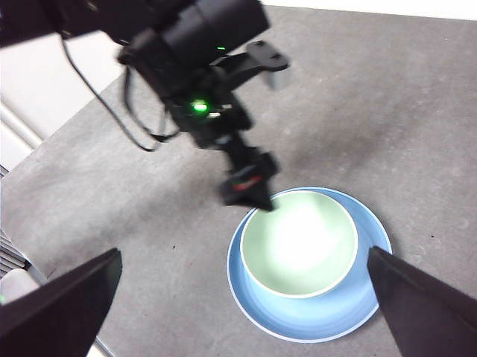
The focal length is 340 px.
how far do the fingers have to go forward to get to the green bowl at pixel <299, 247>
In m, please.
0.28 metres.
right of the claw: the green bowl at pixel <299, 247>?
Yes.
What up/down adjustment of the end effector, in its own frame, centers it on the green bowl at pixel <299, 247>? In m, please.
Down: 0.18 metres.
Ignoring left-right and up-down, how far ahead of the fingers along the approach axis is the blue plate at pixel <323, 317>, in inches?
8 inches.
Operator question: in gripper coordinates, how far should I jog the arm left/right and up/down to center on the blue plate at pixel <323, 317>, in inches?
Right: 4 inches / down: 9 inches.
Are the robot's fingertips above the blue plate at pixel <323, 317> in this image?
Yes.
